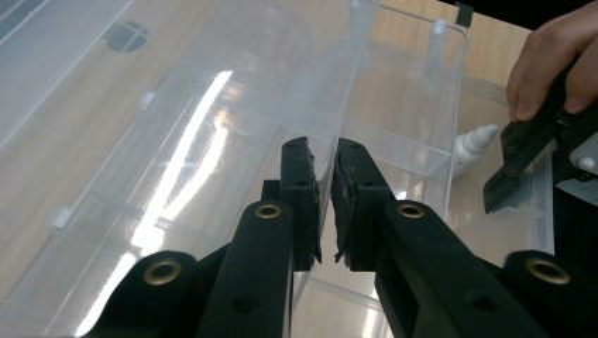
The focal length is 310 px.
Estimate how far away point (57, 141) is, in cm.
30.7
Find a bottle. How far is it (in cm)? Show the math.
Location: (471, 142)
Opposite edges: (459, 135), (480, 156)
Span in the image = √((480 − 459)² + (156 − 135)²) = 30 px
Actual span ≈ 2.6 cm
Distance = focal length × actual span / span in the image = 310 × 2.6 / 30 = 26.9 cm
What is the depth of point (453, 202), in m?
0.318
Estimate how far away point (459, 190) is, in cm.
32.4
